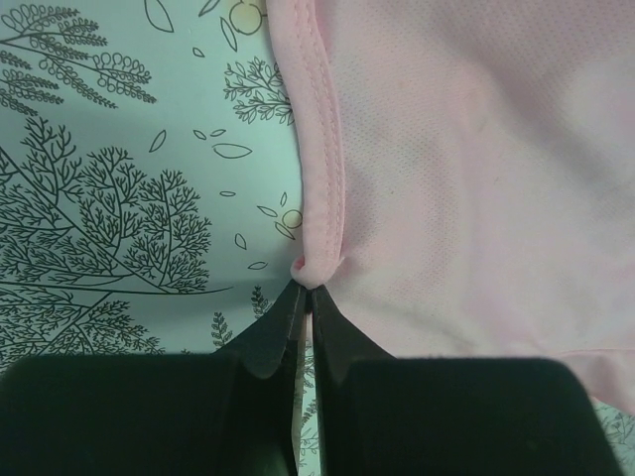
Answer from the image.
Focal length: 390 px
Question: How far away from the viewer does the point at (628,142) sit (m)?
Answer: Approximately 0.162 m.

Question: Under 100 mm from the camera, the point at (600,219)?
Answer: Nope.

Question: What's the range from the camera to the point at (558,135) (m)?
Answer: The camera is 0.154 m from the point at (558,135).

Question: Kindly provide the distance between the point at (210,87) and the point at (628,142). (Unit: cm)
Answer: About 17.1 cm apart.

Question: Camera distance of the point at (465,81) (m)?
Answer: 0.133 m from the camera.

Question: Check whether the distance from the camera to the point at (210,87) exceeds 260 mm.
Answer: Nope.

